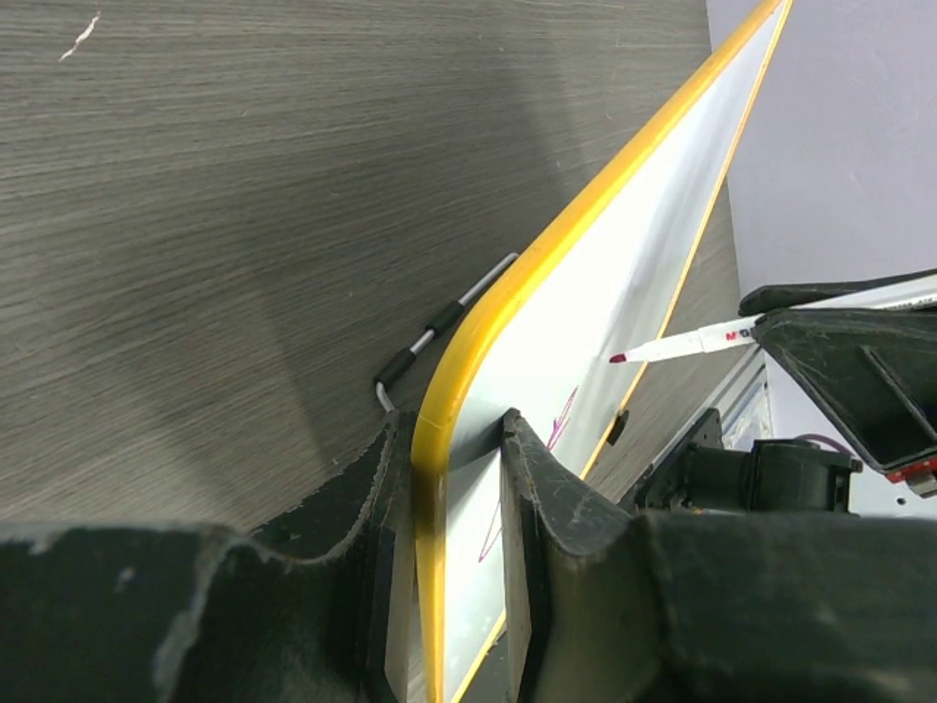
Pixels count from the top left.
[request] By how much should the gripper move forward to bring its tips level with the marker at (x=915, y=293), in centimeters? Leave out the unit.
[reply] 6.3
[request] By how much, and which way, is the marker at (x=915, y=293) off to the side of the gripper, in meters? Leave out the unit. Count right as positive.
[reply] 0.162
